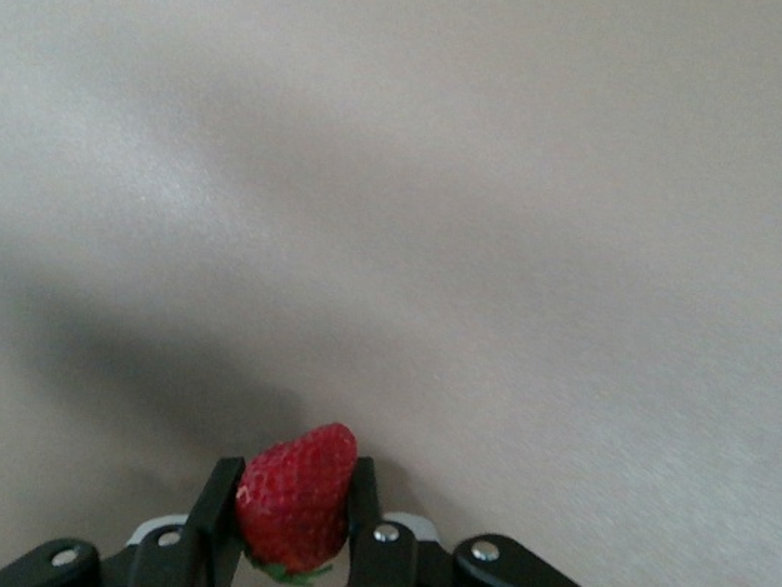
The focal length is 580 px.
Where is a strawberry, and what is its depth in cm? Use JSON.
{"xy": [295, 498], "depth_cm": 12.8}
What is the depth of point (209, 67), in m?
0.219
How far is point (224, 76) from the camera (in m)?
0.217
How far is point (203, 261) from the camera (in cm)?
20.1
